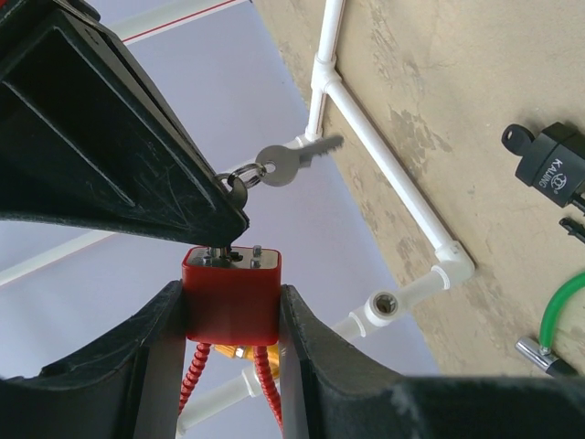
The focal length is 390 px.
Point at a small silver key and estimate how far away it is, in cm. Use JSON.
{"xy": [279, 157], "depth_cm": 13.9}
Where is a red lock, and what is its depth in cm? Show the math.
Position in the image: (230, 283)
Edge pixels: (231, 249), (231, 345)
Span in the image = 345 - 249 = 96 px
Physical span ≈ 3.2 cm
Depth = focal length × physical span / span in the image = 390 × 3.2 / 96 = 13.0 cm
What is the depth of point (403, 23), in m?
0.443
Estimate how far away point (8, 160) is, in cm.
11.8
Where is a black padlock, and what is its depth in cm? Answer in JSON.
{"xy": [564, 160], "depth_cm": 30.2}
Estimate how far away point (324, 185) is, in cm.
83.0
